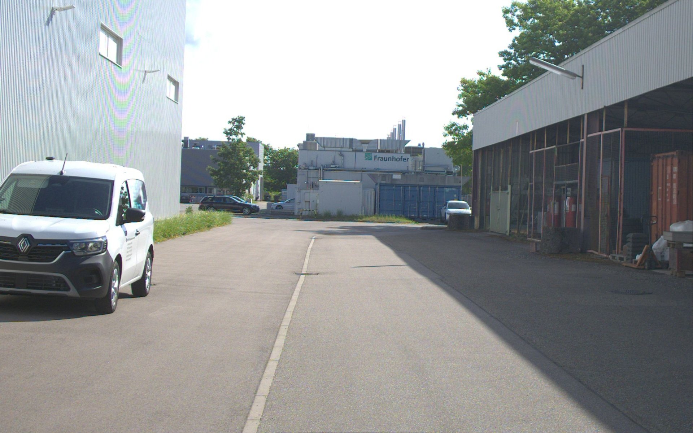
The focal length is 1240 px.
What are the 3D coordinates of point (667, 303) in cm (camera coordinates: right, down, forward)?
(471, 132, 1801)

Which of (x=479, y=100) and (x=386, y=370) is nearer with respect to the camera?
(x=386, y=370)

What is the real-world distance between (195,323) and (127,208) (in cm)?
188

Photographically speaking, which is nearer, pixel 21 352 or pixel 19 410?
pixel 19 410

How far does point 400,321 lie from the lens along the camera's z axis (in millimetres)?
15069

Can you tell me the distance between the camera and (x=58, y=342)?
38.8 feet

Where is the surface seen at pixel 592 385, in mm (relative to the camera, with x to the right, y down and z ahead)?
(2003, 1389, 9986)

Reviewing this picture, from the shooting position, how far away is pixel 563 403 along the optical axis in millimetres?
9107

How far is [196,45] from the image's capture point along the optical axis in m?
60.4

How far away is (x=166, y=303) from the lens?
16.5 m

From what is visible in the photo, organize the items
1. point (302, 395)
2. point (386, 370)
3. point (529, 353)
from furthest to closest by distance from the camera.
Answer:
point (529, 353) > point (386, 370) > point (302, 395)

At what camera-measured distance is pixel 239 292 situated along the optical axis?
1913 cm

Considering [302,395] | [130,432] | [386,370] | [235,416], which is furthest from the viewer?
[386,370]

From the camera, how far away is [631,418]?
8.59 m

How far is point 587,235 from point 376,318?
19257mm

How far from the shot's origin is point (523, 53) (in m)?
65.3

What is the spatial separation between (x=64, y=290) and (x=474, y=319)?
16.4 feet

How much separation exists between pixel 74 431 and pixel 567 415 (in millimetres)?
3360

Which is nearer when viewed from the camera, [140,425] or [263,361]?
[140,425]

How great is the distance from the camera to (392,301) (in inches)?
710

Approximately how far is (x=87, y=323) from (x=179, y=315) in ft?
5.38

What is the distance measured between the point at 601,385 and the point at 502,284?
11.4 metres

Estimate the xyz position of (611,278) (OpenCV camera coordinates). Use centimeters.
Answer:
(518, 128, 2397)
